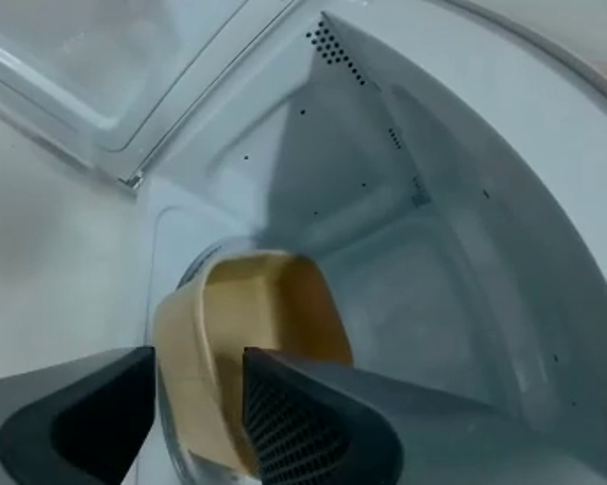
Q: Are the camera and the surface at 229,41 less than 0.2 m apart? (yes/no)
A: yes
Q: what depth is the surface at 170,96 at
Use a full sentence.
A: The distance from the camera to the surface at 170,96 comes out to 0.153 m.
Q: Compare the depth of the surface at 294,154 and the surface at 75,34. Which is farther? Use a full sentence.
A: In this photo, of the surface at 294,154 and the surface at 75,34, the more distant one is the surface at 294,154.
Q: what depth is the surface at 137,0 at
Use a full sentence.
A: The surface at 137,0 lies at roughly 0.105 m from the camera.
